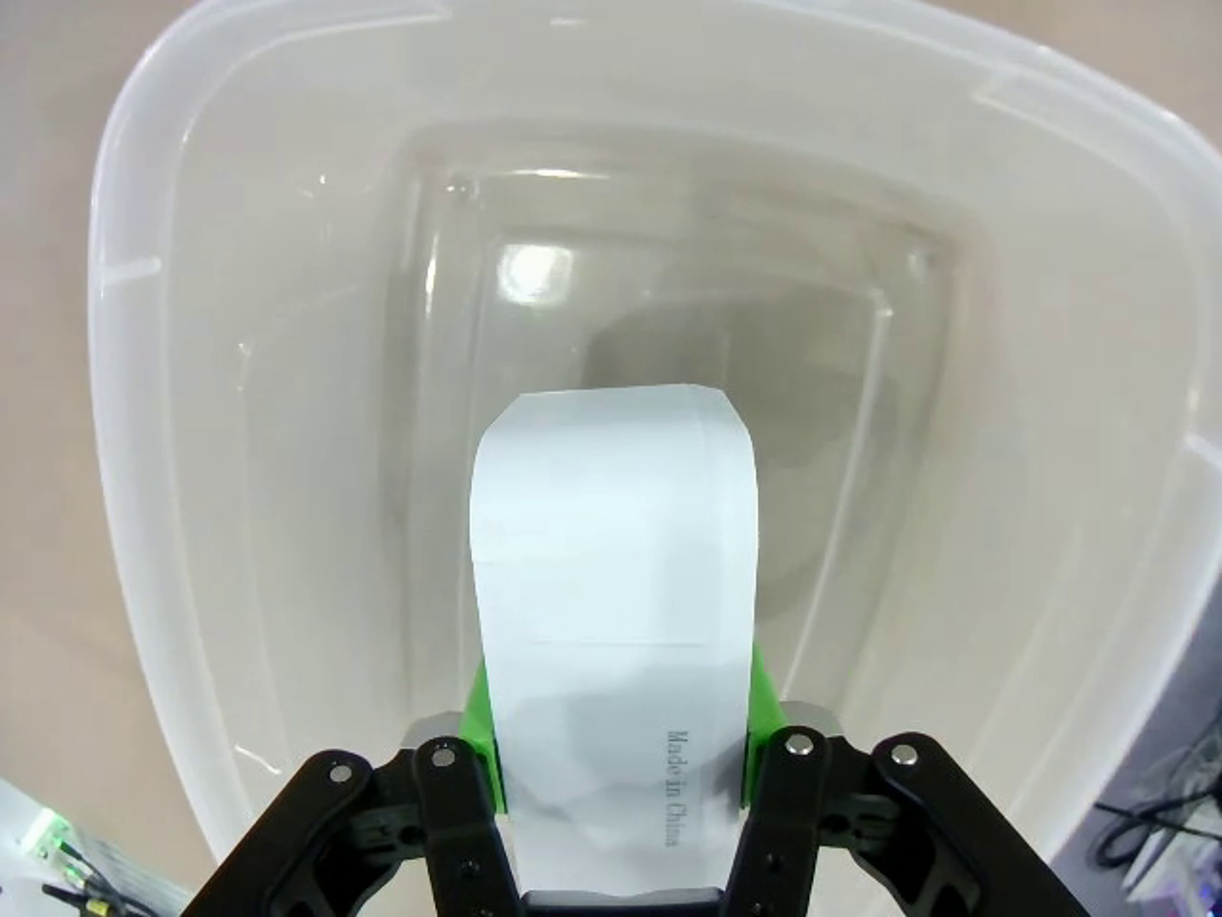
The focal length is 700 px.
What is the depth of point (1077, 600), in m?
0.129
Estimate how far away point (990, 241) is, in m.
0.163
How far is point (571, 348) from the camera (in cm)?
19.9
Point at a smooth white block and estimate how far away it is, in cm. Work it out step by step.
Location: (613, 495)
Edges: (484, 640), (751, 640)
Apparent size = 751 − 484 = 267 px
Real size ≈ 4.2 cm
Distance from the camera = focal length × real size ÷ apparent size = 700 × 4.2 ÷ 267 = 11.0 cm
